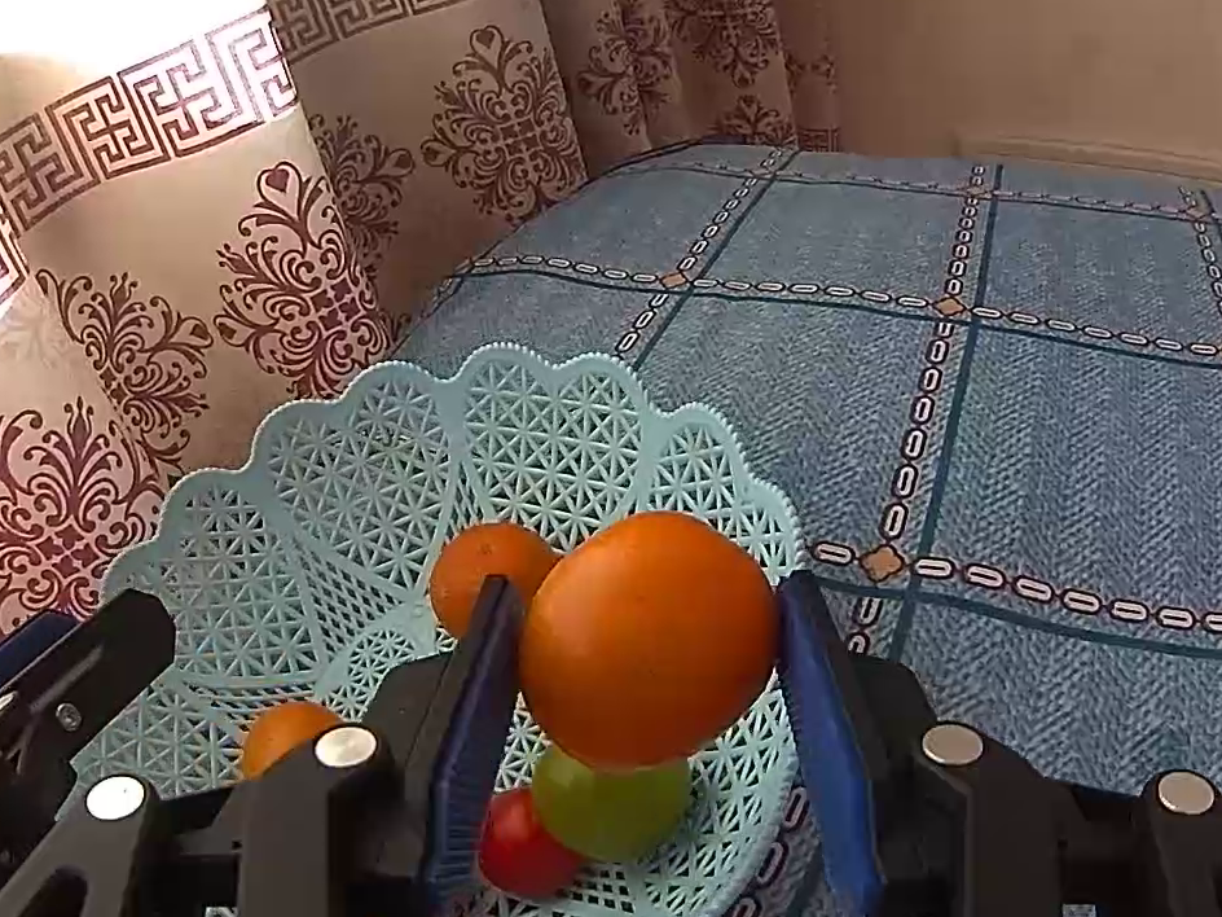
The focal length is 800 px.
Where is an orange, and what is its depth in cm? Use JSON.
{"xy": [653, 632], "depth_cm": 10.2}
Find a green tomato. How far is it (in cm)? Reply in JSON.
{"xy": [602, 814], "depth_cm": 15.5}
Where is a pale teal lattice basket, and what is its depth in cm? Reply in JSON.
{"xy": [293, 562], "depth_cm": 24.7}
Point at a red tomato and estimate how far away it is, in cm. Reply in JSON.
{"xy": [523, 860], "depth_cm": 16.1}
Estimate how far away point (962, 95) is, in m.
0.947
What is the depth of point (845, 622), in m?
0.218
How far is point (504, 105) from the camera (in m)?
0.465
